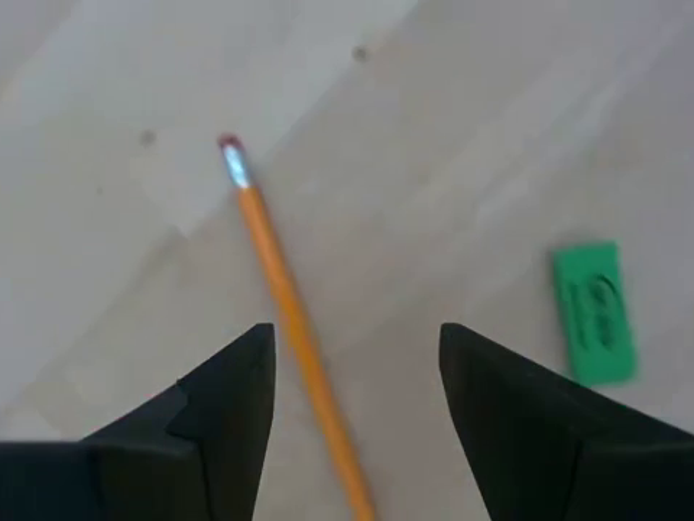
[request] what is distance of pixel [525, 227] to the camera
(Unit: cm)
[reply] 15.8 cm
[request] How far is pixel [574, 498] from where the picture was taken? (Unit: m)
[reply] 0.062 m
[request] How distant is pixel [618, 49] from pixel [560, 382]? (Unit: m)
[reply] 0.129 m
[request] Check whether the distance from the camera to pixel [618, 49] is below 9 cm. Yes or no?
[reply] No
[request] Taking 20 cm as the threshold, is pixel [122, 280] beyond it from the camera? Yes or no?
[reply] No
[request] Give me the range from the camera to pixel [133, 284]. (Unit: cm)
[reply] 16.4 cm
